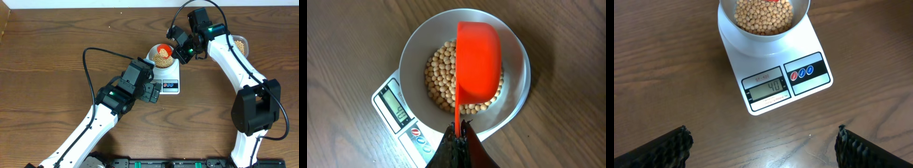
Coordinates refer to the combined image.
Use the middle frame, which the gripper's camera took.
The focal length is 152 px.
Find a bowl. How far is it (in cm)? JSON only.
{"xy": [412, 51], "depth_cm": 15.5}
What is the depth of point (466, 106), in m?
0.17
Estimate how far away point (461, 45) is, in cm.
9.5
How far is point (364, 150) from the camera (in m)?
0.26
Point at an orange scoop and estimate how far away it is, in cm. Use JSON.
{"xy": [477, 60], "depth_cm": 9.4}
